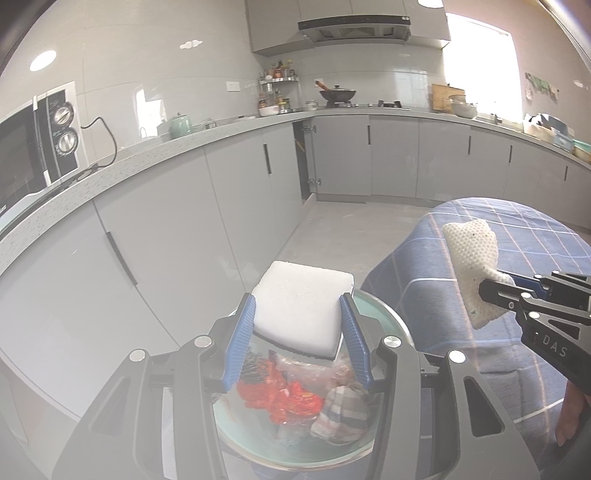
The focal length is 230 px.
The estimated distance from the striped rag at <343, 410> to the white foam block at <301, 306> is 8.1 inches.
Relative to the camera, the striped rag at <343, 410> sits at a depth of 8.7 inches.
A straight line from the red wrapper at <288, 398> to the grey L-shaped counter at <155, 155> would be 22.0 inches long.
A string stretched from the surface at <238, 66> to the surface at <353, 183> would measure 55.6 inches.
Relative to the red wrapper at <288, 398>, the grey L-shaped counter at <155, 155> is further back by 8.5 inches.
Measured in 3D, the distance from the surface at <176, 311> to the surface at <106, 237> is 12.3 inches.
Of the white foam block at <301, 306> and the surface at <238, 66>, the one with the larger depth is the surface at <238, 66>.
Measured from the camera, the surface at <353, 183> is 70.0 inches away.
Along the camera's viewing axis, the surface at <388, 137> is 58.0 inches out.
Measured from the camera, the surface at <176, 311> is 23.2 inches away.
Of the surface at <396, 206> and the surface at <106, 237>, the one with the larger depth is the surface at <396, 206>.
